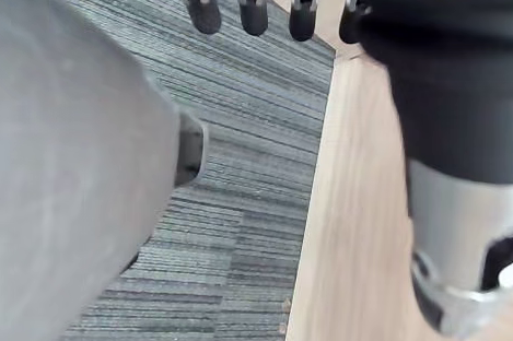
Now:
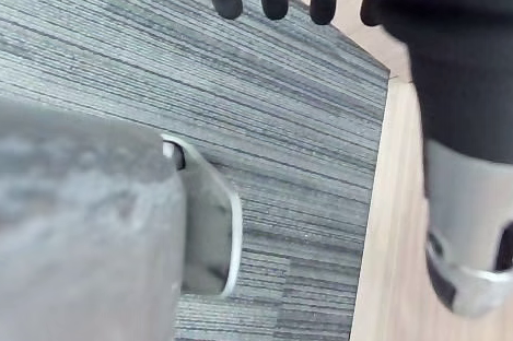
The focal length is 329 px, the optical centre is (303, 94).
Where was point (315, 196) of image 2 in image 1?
[267, 158]
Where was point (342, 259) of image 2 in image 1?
[290, 212]
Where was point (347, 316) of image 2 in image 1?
[293, 260]
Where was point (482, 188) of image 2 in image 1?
moved
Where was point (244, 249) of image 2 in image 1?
[201, 203]
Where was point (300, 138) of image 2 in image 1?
[253, 108]
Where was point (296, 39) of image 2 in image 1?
hidden
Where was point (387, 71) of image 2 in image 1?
[333, 51]
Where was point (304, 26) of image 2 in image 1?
hidden
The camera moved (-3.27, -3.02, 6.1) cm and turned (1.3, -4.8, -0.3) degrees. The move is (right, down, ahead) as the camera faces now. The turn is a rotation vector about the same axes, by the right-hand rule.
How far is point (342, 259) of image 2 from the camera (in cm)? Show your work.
Same point in image 1: (290, 212)
Lens distortion: small
Without the rotation = (290, 212) rotated by (-1.3, 4.8, 0.3) degrees = (317, 221)
Shift in y = 221 - 259 = -38 px
Pixels from centre = 221 - 94 = 127 px
Depth = (focal length × move down - pixels from centre × move ahead) / shift = (329 × (-3.02) - 127 × 6.1) / (-38) = (-993.58 - 774.7) / (-38) = -1768.28 / (-38) = 46.5 cm
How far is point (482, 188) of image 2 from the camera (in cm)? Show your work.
Same point in image 1: it moved, so can't triangulate
Estimated depth ≈ 5.5 cm
